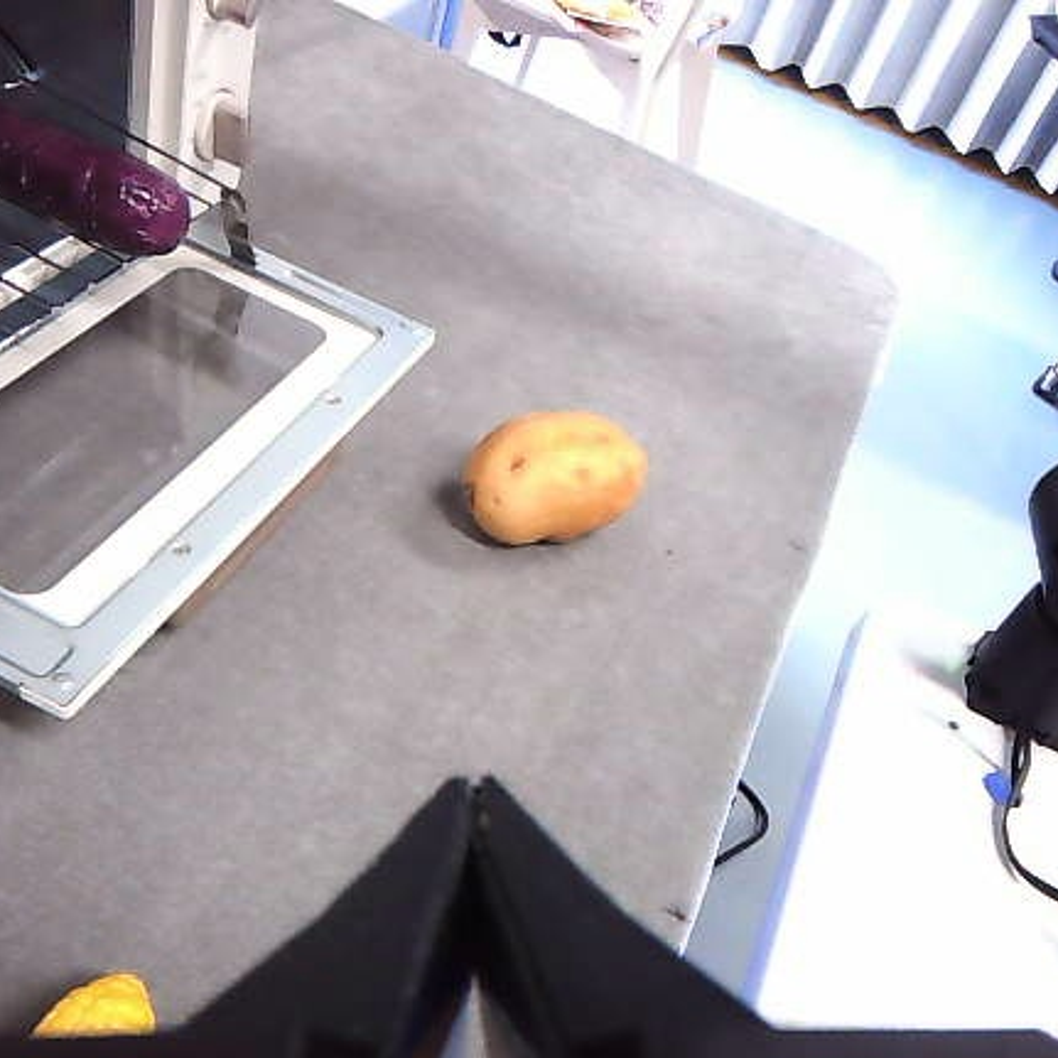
### In the real world, how wide is the potato at x=556, y=474?
6.1 cm

### From the image, estimate how long the potato at x=556, y=474 really is.
9.0 cm

### Quick one: depth of the potato at x=556, y=474?
52.0 cm

### How far from the camera would you say the eggplant at x=38, y=158 is?
46.6 cm

